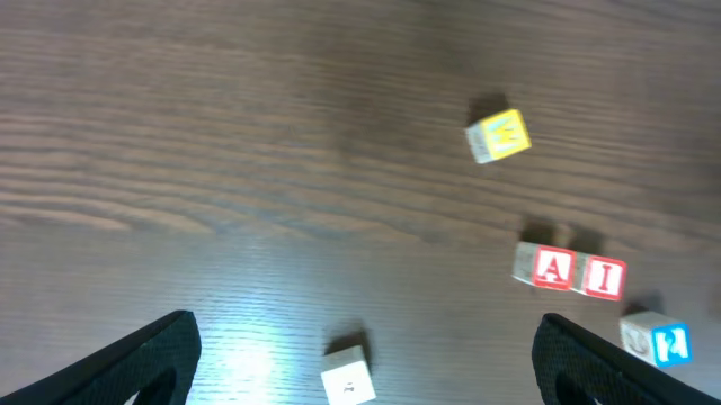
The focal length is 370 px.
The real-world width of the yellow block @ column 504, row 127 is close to 31 mm.
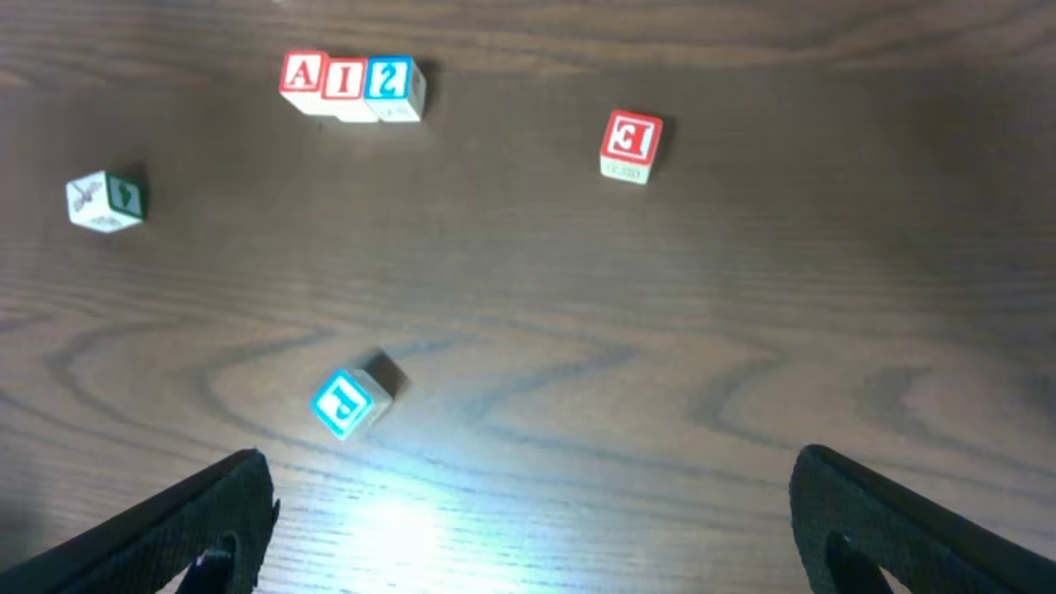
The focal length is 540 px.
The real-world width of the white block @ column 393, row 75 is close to 37 mm.
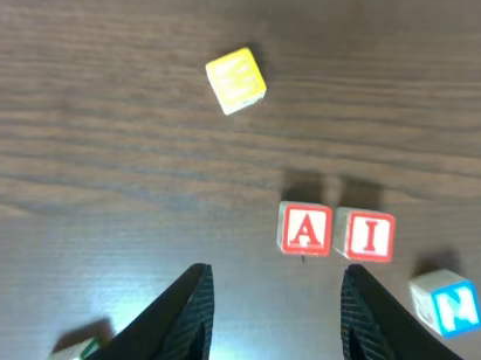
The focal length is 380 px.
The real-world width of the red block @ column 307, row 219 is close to 34 mm.
